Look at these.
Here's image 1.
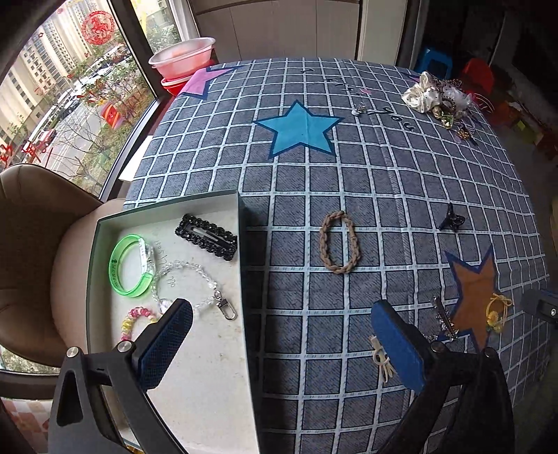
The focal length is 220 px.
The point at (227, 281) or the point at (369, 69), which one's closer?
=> The point at (227, 281)
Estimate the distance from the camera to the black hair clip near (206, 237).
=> 21.9 cm
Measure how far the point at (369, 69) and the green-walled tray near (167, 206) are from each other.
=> 51.6 cm
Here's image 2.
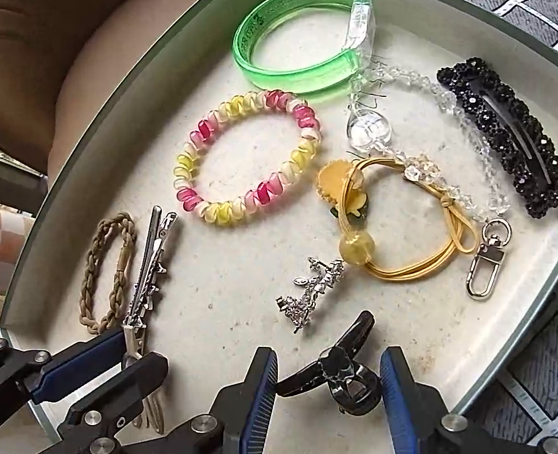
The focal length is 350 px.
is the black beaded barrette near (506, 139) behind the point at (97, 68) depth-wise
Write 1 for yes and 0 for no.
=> 0
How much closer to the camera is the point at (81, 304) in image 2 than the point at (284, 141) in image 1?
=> 9.9 cm
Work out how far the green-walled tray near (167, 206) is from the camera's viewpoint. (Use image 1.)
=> 21.8 cm
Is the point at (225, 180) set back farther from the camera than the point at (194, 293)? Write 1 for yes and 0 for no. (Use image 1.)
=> 1
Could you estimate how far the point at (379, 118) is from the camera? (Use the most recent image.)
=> 14.4 cm
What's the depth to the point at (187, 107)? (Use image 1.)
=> 33.3 cm
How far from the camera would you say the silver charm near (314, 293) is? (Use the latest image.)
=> 13.3 cm
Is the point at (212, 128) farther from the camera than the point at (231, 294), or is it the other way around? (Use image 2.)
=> The point at (212, 128)
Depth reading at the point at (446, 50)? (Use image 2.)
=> 14.3 cm
